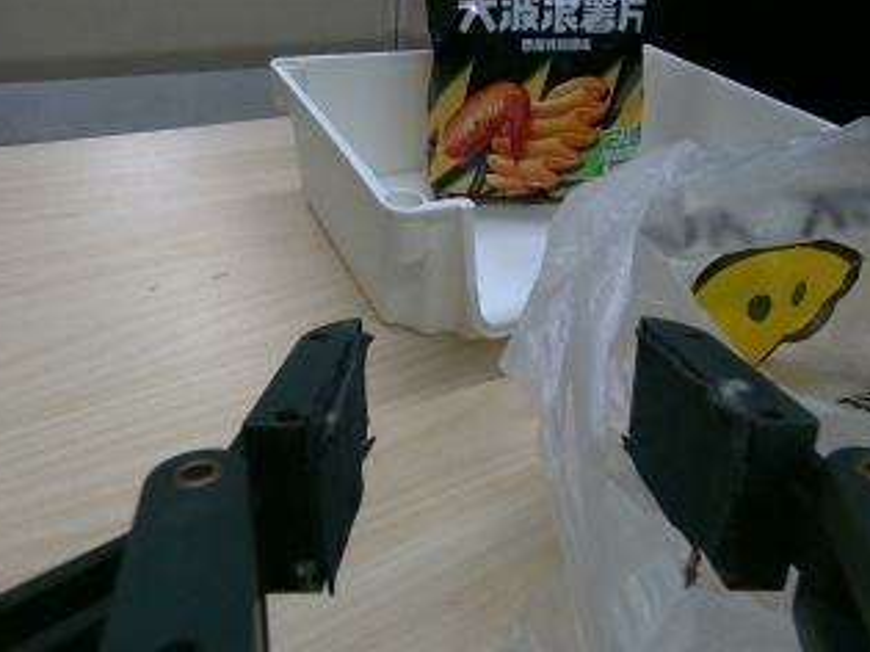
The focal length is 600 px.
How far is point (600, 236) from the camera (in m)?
0.157
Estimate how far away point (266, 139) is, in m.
0.456
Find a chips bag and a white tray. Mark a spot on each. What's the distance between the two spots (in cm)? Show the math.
Chips bag: at (537, 78), depth ~ 34.5 cm
White tray: at (443, 258), depth ~ 25.3 cm
Offset in the image plane ~ 12.5 cm
Depth offset = 34.5 - 25.3 = 9.2 cm
Distance = sqrt(offset in the image plane**2 + depth offset**2) = sqrt(12.5**2 + 9.2**2) = 15.5 cm
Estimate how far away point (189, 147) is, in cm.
43.5
